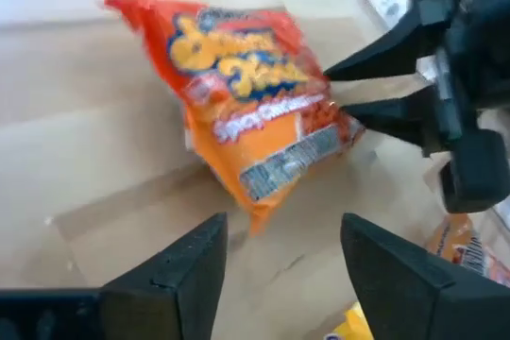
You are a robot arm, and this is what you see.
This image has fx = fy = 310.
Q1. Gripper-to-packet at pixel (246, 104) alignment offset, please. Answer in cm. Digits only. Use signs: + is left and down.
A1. +1.6, -3.6

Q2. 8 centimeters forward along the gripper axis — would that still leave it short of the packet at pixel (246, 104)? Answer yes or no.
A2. no

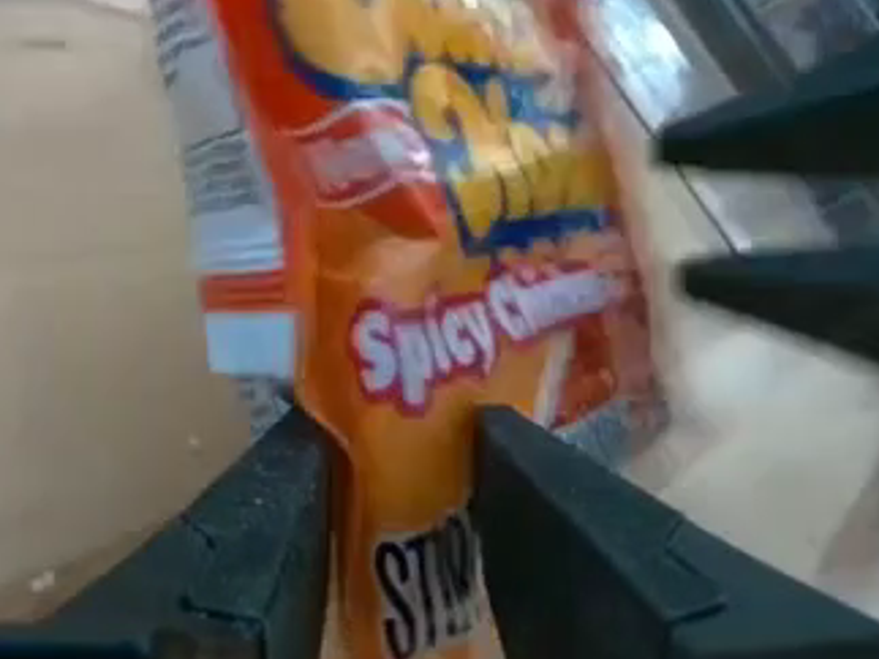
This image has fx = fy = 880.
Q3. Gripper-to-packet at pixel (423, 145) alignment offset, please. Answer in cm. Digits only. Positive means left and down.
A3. -0.2, -3.4

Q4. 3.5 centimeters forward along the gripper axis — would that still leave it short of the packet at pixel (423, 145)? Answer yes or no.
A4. no

